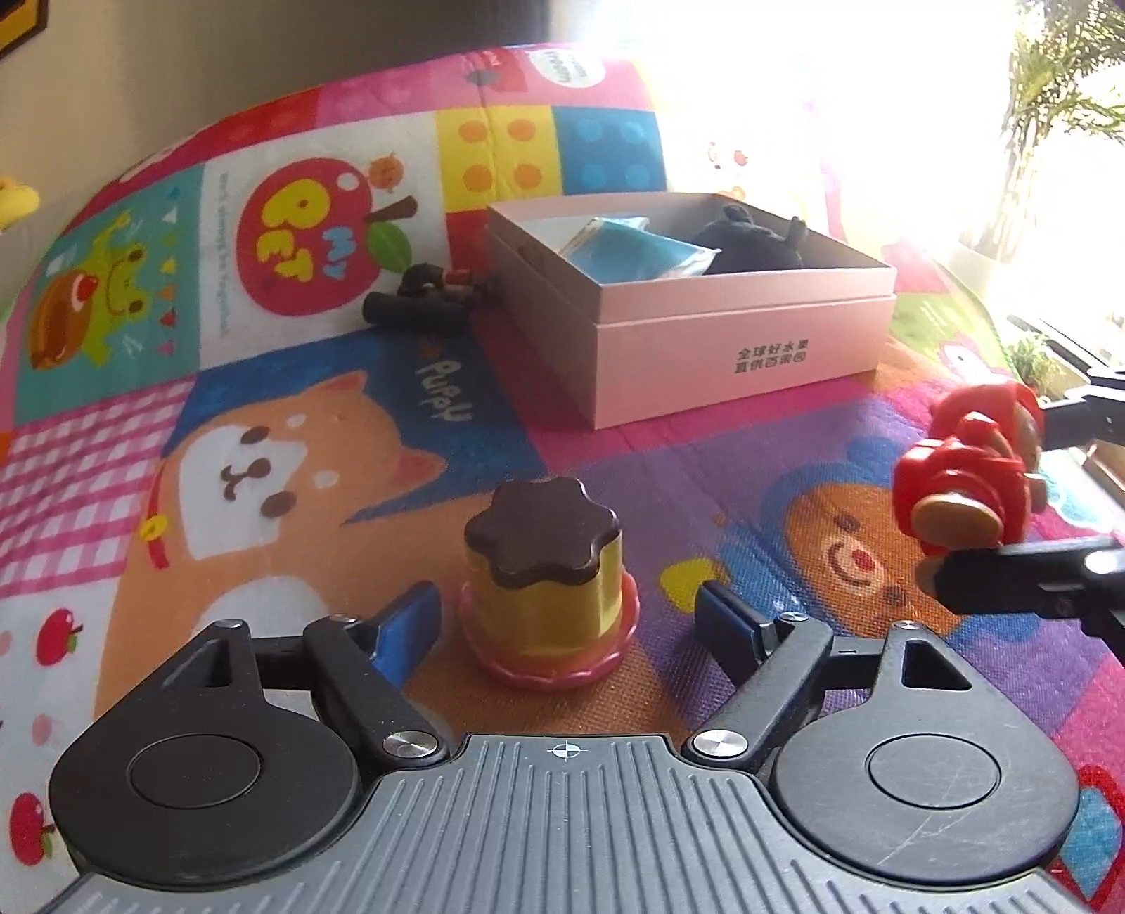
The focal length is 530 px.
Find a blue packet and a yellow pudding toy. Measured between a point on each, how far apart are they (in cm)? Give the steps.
Blue packet: pixel (632, 250), depth: about 24.1 cm
Yellow pudding toy: pixel (544, 590), depth: about 12.3 cm
Difference across the image: about 14.0 cm
Depth difference = 24.1 - 12.3 = 11.8 cm
Straight-line distance = sqrt(difference across the image^2 + depth difference^2) = sqrt(14.0^2 + 11.8^2) = 18.3 cm
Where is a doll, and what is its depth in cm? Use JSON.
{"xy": [969, 477], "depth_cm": 10.6}
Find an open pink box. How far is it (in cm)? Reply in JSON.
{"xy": [738, 337], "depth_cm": 23.2}
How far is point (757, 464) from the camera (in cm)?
21.7
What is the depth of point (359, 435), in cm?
24.0
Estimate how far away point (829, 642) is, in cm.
9.0
